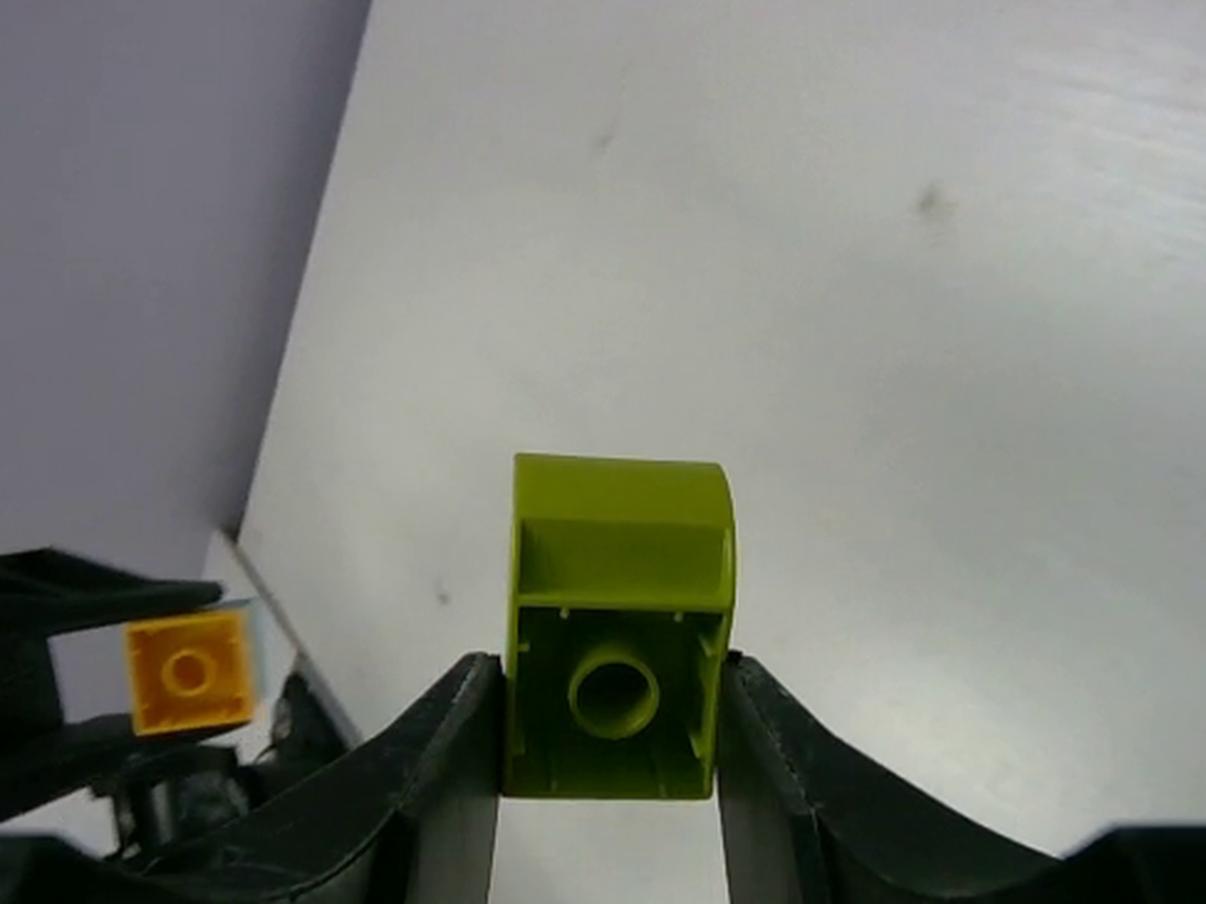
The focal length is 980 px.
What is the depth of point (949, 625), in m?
0.348
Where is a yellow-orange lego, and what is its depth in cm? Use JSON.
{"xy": [189, 669], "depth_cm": 28.1}
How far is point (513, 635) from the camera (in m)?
0.138
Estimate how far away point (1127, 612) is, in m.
0.303
